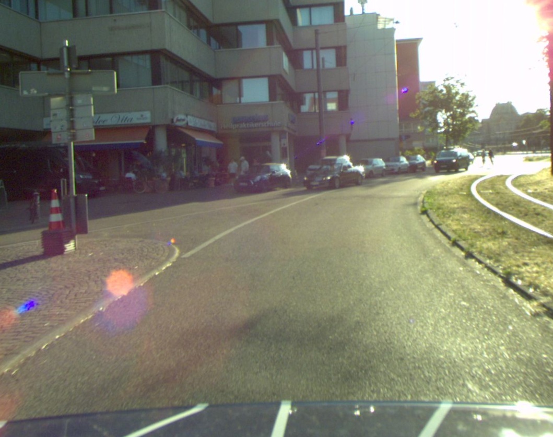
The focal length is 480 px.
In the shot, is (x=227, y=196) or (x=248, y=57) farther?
(x=248, y=57)

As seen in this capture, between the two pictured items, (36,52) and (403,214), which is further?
(36,52)

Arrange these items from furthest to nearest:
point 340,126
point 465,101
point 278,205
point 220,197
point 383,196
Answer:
point 465,101, point 340,126, point 220,197, point 383,196, point 278,205

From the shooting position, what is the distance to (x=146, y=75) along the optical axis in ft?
82.0

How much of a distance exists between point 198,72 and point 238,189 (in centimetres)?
1050

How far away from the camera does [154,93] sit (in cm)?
2425

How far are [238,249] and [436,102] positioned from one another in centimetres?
6961

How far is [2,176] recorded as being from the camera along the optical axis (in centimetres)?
2224

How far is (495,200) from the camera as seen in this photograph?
1557 centimetres

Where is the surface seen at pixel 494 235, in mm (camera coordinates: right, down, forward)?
(4288, 309, 9300)

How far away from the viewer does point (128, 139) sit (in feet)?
80.0

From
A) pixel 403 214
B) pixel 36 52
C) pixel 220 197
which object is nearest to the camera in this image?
pixel 403 214

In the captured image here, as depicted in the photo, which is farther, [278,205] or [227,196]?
[227,196]

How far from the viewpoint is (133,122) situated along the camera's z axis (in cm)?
2443

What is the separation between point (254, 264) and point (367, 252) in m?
2.04

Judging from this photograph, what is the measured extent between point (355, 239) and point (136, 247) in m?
4.37

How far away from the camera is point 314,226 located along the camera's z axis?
11778 millimetres

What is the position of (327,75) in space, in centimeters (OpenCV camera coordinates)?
(458, -1272, 4112)

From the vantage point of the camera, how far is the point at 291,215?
14249mm

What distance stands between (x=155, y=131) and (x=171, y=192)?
3.64 meters

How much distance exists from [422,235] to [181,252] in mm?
4901

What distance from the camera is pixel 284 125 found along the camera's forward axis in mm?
34296

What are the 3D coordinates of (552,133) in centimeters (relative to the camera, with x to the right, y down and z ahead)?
(1377, -424, 2299)
